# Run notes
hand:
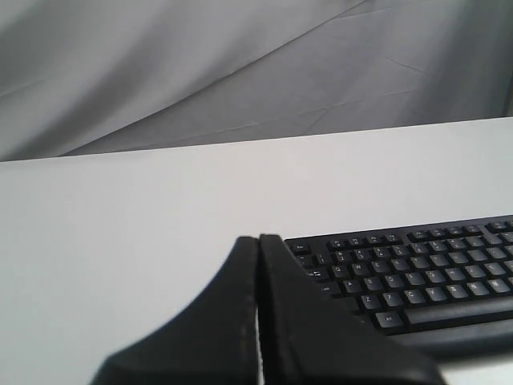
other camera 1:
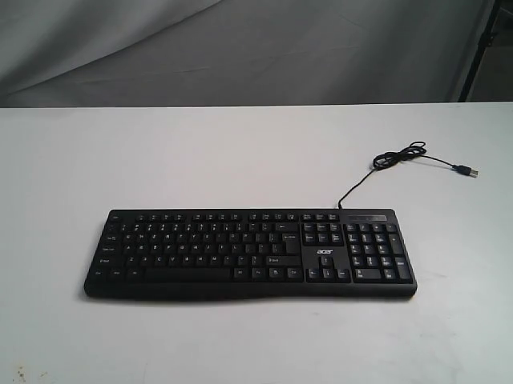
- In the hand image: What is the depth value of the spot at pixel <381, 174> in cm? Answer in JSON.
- {"estimate_cm": 54.3}
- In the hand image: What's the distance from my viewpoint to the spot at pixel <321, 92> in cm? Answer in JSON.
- {"estimate_cm": 101.5}
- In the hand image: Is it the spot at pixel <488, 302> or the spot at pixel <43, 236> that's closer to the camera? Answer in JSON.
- {"estimate": "spot at pixel <488, 302>"}
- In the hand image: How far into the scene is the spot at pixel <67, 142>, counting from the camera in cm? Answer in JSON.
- {"estimate_cm": 90.2}
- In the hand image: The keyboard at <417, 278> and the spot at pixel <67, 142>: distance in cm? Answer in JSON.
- {"estimate_cm": 81.1}
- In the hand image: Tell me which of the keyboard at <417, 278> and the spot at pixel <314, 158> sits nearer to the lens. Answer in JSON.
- {"estimate": "keyboard at <417, 278>"}
